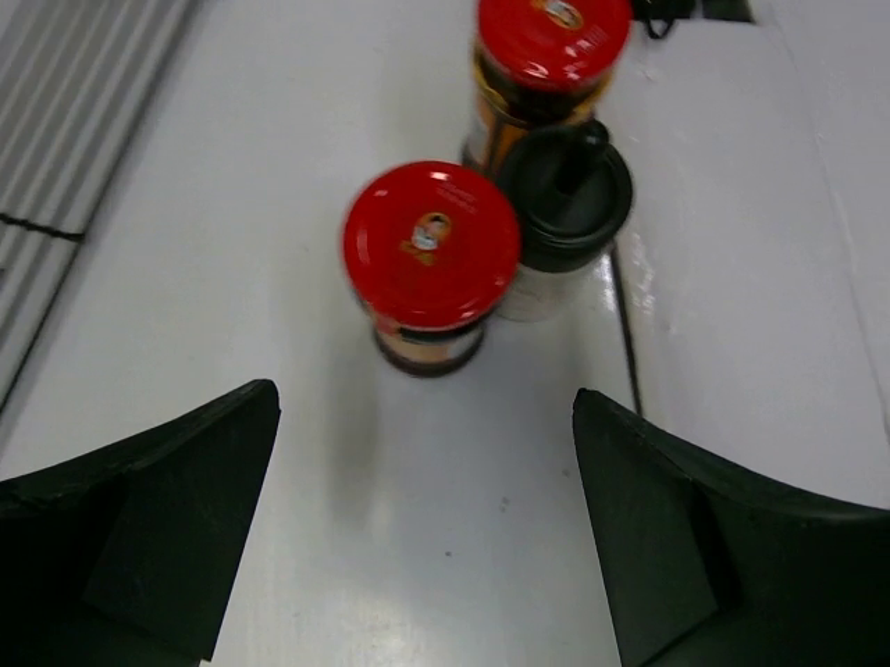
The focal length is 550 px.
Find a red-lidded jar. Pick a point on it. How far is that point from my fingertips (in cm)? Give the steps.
Where the fingertips would meet: pixel (422, 399), depth ~ 14.9 cm
Red-lidded jar: pixel (431, 232), depth ~ 20.1 cm
Ahead = object depth - fingertip depth = 20.1 - 14.9 = 5.2 cm
Right of the fingertips ~ 0.1 cm
Down from the fingertips ~ -5.5 cm
Straight-line distance = sqrt(ahead**2 + right**2 + down**2) = sqrt(5.2**2 + 0.1**2 + (-5.5)**2) = 7.6 cm
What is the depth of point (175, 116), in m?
0.356
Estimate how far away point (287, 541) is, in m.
0.298
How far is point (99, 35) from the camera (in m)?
0.367
